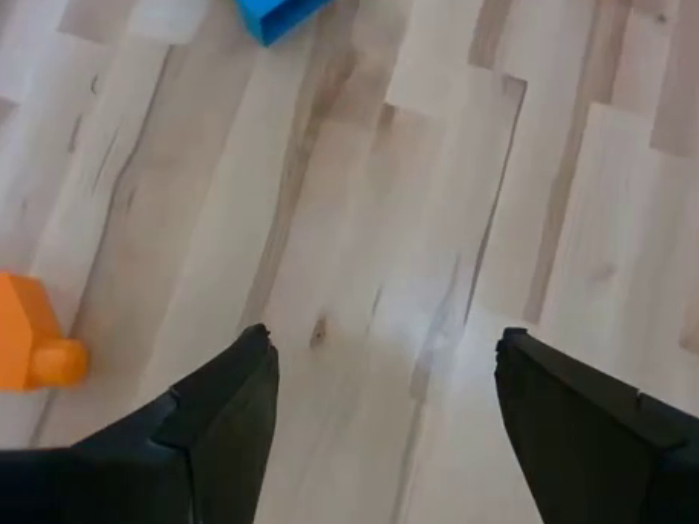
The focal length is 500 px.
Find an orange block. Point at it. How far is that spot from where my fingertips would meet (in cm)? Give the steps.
Where the fingertips would meet: at (389, 349), depth ≈ 11.0 cm
Orange block: at (14, 356), depth ≈ 26.1 cm
Forward = object depth − fingertip depth = 26.1 − 11.0 = 15.1 cm
Right of the fingertips ≈ -18.5 cm
Down from the fingertips ≈ 3.1 cm
Total distance = √(forward² + right² + down²) = √(15.1² + (-18.5)² + 3.1²) = 24.1 cm
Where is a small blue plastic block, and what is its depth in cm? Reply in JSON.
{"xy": [269, 14], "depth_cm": 31.2}
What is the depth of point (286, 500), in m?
0.284
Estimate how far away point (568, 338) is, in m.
0.302
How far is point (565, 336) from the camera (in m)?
0.303
